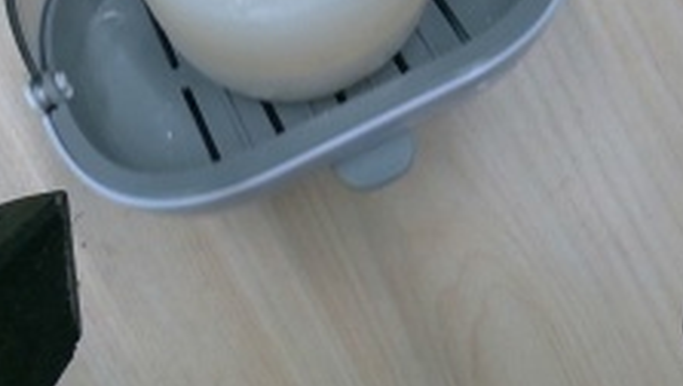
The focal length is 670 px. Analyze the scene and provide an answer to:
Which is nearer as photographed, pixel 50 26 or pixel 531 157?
pixel 50 26

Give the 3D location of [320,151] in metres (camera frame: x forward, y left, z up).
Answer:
(0.144, 0.005, 0.009)

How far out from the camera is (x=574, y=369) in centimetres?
22.1

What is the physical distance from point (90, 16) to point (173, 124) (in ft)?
0.114

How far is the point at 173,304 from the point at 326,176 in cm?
6.2

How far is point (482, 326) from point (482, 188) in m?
0.044

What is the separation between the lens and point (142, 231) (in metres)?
0.204

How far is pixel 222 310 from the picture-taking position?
0.208 meters

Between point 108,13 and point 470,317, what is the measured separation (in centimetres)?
14.1

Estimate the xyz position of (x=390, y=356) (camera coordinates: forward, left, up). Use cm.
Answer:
(21.4, -1.5, -5.2)

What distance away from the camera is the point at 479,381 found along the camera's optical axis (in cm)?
21.7

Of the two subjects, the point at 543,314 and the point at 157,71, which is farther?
the point at 543,314

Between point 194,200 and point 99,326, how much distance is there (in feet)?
0.271

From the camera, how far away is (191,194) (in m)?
0.145

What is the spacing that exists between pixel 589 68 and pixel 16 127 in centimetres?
18.0

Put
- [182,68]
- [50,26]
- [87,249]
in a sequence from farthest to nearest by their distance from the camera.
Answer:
1. [87,249]
2. [182,68]
3. [50,26]

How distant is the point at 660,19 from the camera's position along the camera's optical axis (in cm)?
21.6

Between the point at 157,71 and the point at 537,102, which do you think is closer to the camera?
the point at 157,71

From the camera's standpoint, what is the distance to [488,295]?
216 millimetres

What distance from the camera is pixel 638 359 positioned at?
22.3 cm

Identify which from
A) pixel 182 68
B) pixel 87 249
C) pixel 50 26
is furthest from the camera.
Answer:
pixel 87 249

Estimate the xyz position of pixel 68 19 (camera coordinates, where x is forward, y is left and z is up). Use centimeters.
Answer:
(16.1, 6.7, 4.3)

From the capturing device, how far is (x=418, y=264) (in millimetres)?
213
